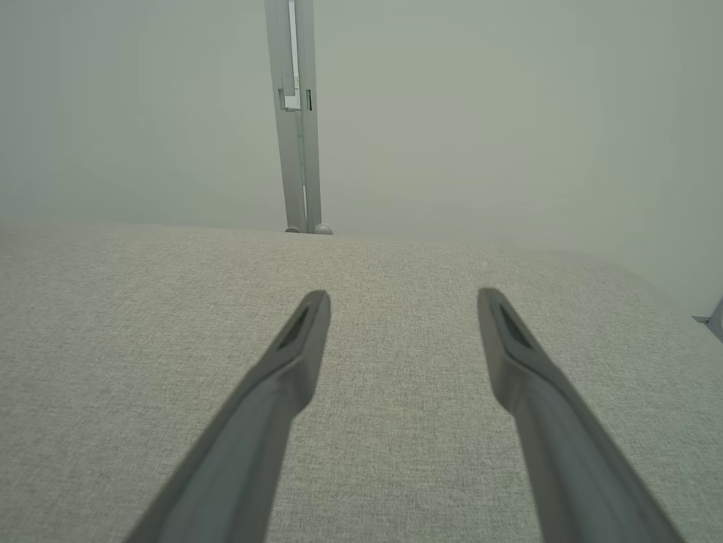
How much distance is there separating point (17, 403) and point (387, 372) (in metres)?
0.225

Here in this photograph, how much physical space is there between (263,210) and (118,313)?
1.495 feet

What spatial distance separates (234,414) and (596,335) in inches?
12.69

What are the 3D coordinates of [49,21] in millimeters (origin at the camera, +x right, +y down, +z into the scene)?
(-505, -404, 603)

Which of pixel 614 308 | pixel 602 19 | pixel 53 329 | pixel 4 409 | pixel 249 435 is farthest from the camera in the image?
pixel 602 19

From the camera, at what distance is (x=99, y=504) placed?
0.599 ft

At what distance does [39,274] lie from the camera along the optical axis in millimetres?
348

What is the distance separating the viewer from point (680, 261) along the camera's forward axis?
0.720 meters

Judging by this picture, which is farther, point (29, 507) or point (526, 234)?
point (526, 234)

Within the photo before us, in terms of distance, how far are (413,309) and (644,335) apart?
20.5cm

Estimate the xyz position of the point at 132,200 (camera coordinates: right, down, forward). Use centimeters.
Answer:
(-44.2, -13.8, 74.2)

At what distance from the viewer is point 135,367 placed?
253mm

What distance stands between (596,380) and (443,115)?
0.510 metres

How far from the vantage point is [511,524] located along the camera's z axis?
17.6 cm

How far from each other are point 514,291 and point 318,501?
256mm

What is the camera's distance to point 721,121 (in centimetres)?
58.8

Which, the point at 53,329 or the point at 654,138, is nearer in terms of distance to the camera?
the point at 53,329

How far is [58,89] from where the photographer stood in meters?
0.653

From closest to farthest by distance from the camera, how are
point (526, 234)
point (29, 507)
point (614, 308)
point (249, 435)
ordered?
point (249, 435), point (29, 507), point (614, 308), point (526, 234)

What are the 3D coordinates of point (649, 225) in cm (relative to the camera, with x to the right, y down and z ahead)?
(57.2, -9.2, 68.6)

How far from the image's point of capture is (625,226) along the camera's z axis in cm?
69.1

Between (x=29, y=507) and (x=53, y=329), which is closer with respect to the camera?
(x=29, y=507)

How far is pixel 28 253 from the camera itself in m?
0.383
